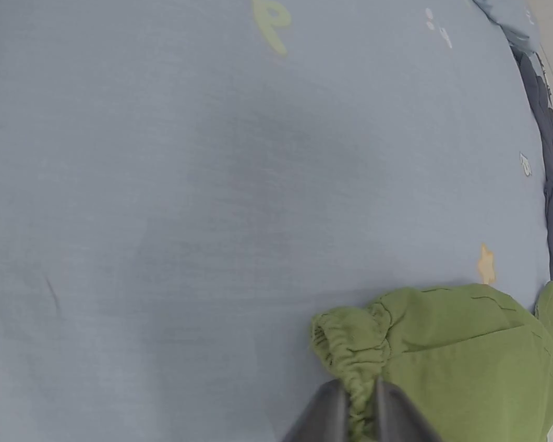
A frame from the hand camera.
**In terms of distance to the camera, which is greater: pixel column 153, row 131 or pixel column 336, row 178? Reply in plain English.**
Pixel column 336, row 178 is the more distant one.

**In terms of distance to the camera, which is greater: pixel column 467, row 66 or pixel column 222, row 338? Reply in plain English.**
Pixel column 467, row 66 is the more distant one.

**What's the depth to pixel column 201, row 295? Reply in plain English.**
Pixel column 201, row 295 sits about 9.0 cm away.

**Find the distance between pixel column 222, row 338 and pixel column 421, row 389. Reply in plain English.**
8.6 cm

**What's the depth of pixel column 313, row 369 in this frame? Reply in plain English.**
It's about 9.9 cm away.

**Checking: how far is pixel column 421, row 389 from my camera right now? Reply in plain English.**
9.2 cm.

